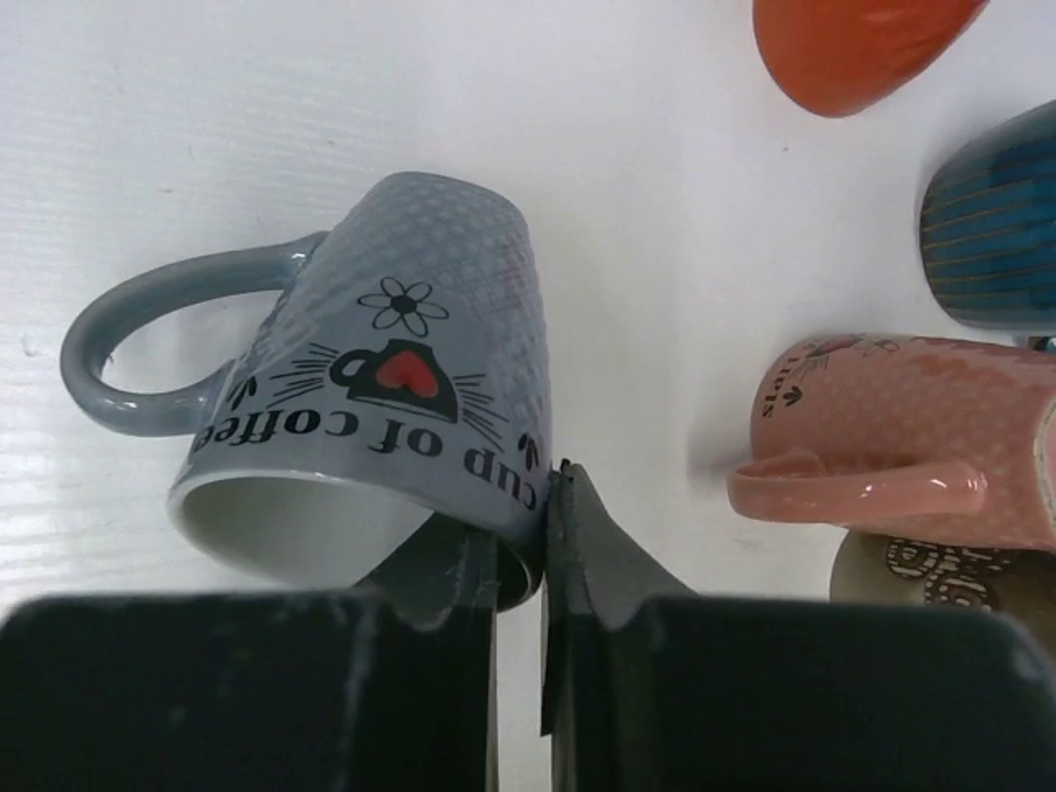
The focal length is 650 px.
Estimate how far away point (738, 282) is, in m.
0.222
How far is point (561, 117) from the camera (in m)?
0.198
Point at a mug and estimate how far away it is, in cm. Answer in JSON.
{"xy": [383, 408], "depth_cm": 10.0}
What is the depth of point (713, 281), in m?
0.219
